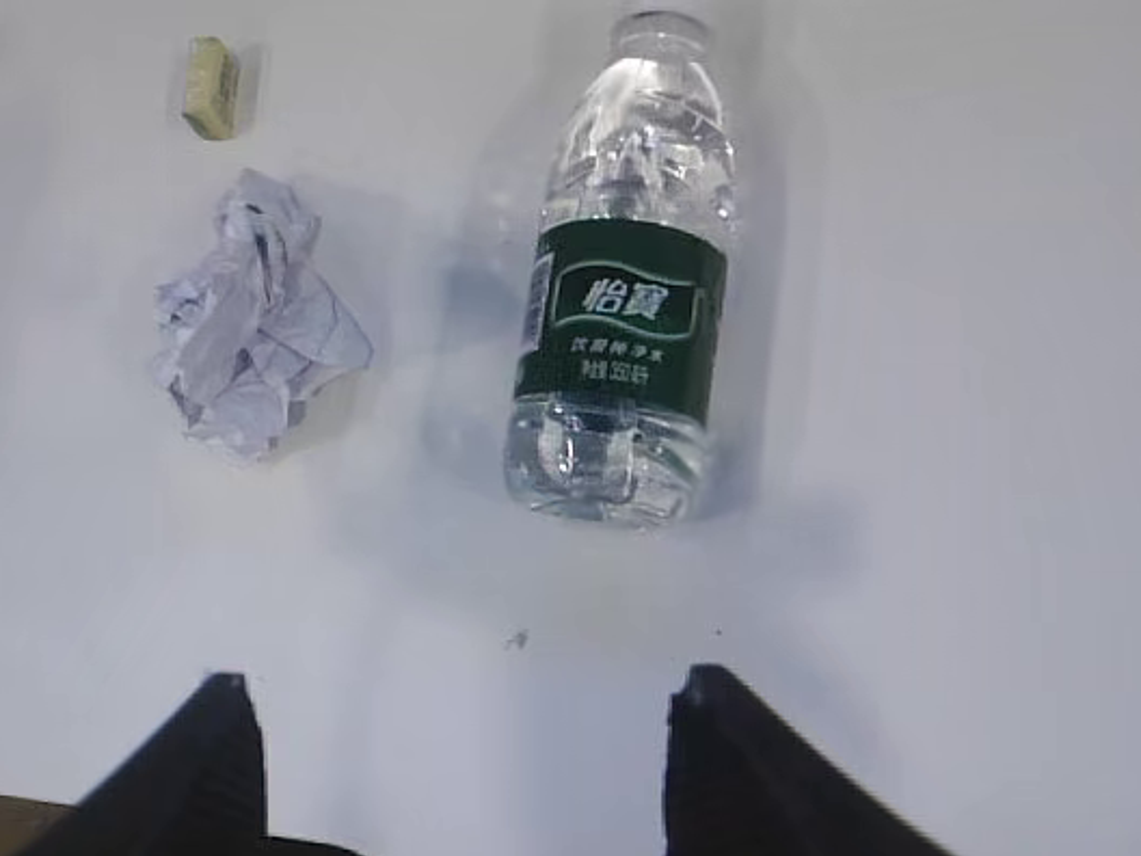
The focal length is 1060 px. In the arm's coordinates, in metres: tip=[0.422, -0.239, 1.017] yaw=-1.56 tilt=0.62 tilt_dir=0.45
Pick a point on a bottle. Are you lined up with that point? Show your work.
Bottle: pixel (608, 444)
Going straight down, the gripper lands at: (650, 646)
Error right in the picture: about -0.005 m
Error up in the picture: about 0.058 m
Picture right, in the arm's axes = (cos(yaw), sin(yaw)) = (cos(-1.56), sin(-1.56)) = (0.011, -1.000)
Picture up, in the arm's axes = (-sin(yaw), cos(yaw)) = (1.000, 0.011)
Move = error right * picture right + error up * picture up = -0.005 * (0.011, -1.000) + 0.058 * (1.000, 0.011) = (0.058, 0.006) m
New position = tip + move = (0.422, -0.239) + (0.058, 0.006) = (0.480, -0.233) m
Distance to move = sqrt(0.058^2 + 0.006^2) = 0.058 m
Lined up (within 0.02 m)? 0.058 >= 0.02, so no
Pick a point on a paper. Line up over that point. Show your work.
Paper: pixel (258, 329)
Going straight down, the gripper lands at: (650, 646)
Error right in the picture: about -0.125 m
Error up in the picture: about 0.106 m
Picture right, in the arm's axes = (cos(yaw), sin(yaw)) = (cos(-1.56), sin(-1.56)) = (0.011, -1.000)
Picture up, in the arm's axes = (-sin(yaw), cos(yaw)) = (1.000, 0.011)
Move = error right * picture right + error up * picture up = -0.125 * (0.011, -1.000) + 0.106 * (1.000, 0.011) = (0.105, 0.126) m
New position = tip + move = (0.422, -0.239) + (0.105, 0.126) = (0.527, -0.113) m
Distance to move = sqrt(0.105^2 + 0.126^2) = 0.164 m
Lined up to begin with (within 0.02 m)? 0.164 >= 0.02, so no
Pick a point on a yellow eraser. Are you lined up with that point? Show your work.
Yellow eraser: pixel (210, 81)
Going straight down, the gripper lands at: (650, 646)
Error right in the picture: about -0.160 m
Error up in the picture: about 0.213 m
Picture right, in the arm's axes = (cos(yaw), sin(yaw)) = (cos(-1.56), sin(-1.56)) = (0.011, -1.000)
Picture up, in the arm's axes = (-sin(yaw), cos(yaw)) = (1.000, 0.011)
Move = error right * picture right + error up * picture up = -0.160 * (0.011, -1.000) + 0.213 * (1.000, 0.011) = (0.211, 0.162) m
New position = tip + move = (0.422, -0.239) + (0.211, 0.162) = (0.633, -0.077) m
Distance to move = sqrt(0.211^2 + 0.162^2) = 0.266 m
Lined up (within 0.02 m)? 0.266 >= 0.02, so no
